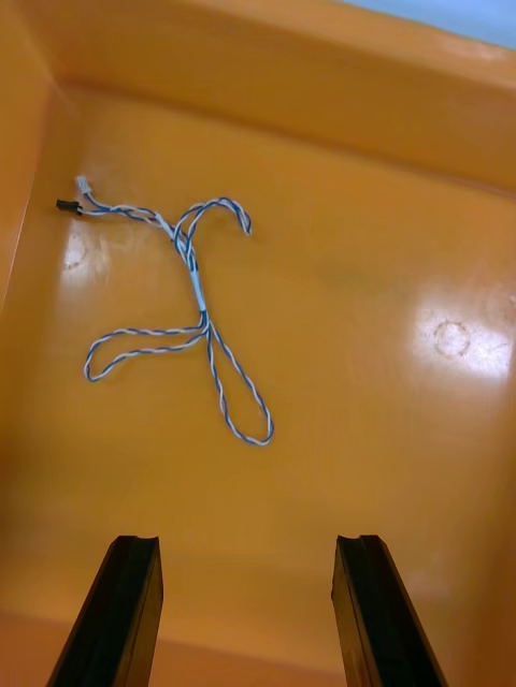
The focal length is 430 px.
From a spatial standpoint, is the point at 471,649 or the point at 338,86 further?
the point at 471,649

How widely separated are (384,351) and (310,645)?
6.20 inches

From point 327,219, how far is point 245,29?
0.092m

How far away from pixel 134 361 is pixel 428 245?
164mm

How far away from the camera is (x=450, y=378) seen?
223mm

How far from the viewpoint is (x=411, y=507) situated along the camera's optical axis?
0.221 meters

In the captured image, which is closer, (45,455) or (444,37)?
(444,37)

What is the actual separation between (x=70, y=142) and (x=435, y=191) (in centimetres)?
19.1

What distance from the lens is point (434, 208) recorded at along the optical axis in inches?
8.78

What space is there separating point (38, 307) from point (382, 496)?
0.658 ft

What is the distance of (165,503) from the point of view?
21.4cm

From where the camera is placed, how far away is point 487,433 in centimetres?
22.3

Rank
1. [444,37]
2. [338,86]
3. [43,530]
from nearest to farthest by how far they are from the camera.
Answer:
[444,37]
[338,86]
[43,530]

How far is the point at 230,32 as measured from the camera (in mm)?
163

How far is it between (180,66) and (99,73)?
0.149ft

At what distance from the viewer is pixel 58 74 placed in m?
0.203

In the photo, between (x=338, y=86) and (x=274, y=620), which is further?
(x=274, y=620)

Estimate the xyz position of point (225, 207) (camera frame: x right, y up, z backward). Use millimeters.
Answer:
(-12, 69, -217)

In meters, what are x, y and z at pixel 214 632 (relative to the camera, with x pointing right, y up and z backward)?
(-0.018, -0.148, -0.215)

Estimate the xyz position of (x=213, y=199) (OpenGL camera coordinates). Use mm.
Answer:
(-18, 74, -216)

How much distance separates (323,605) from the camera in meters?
0.218

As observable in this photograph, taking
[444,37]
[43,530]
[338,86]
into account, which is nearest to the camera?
[444,37]

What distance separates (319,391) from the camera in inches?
8.61
